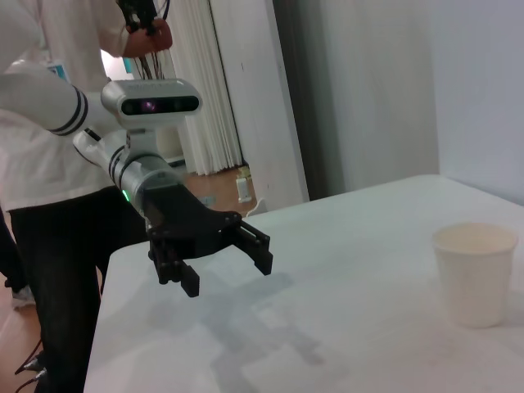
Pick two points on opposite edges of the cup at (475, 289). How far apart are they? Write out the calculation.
Physical span: about 10.0 cm
Edge pixels: (475, 223), (475, 327)
Apparent span = 327 - 223 = 104 px
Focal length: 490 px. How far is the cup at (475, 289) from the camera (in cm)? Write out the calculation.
Depth = focal length * physical span / apparent span = 490 * 10.0 / 104 = 47.1 cm
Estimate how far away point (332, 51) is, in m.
1.949
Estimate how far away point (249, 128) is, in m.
3.004
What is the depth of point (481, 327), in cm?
47.5
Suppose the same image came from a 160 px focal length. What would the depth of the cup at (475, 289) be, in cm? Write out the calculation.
Depth = focal length * physical span / apparent span = 160 * 10.0 / 104 = 15.4 cm
